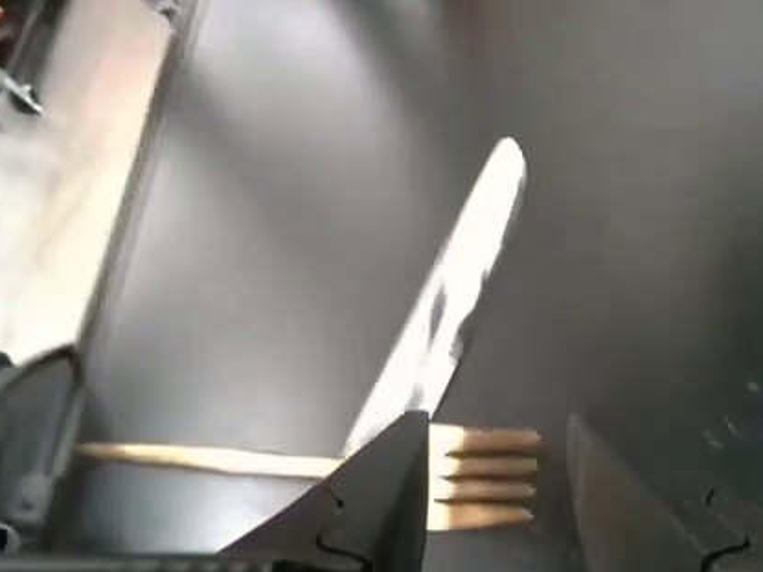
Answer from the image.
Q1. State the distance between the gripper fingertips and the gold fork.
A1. I estimate 3.0 cm.

